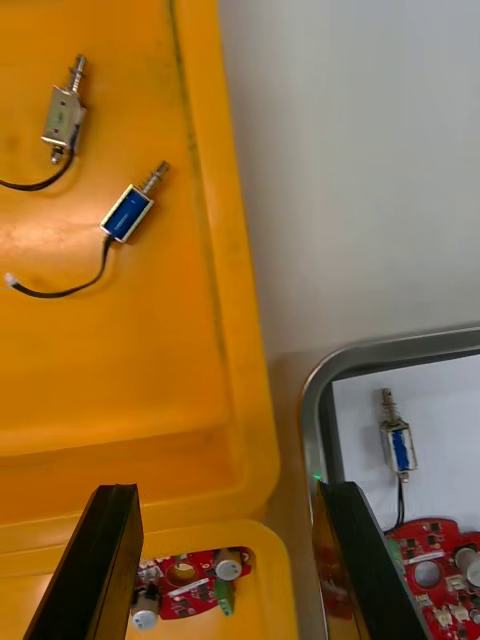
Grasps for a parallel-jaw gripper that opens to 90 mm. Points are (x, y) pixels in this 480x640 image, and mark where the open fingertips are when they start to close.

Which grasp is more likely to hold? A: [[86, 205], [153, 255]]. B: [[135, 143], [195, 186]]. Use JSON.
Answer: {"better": "A", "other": "blocked"}

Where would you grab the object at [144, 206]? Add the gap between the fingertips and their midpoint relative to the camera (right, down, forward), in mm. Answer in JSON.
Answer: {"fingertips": [[95, 202], [154, 245]], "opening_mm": 42, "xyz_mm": [-62, -51, 232]}

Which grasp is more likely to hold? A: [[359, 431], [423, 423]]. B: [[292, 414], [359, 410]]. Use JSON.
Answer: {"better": "A", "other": "misses"}

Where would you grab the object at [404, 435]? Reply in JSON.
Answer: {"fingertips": [[363, 435], [419, 423]]}

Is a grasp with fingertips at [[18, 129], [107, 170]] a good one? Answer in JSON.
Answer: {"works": true}

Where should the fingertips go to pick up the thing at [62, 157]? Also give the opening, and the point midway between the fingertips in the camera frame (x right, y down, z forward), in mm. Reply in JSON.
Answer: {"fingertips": [[37, 115], [101, 134]], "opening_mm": 38, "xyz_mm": [-92, -106, 224]}

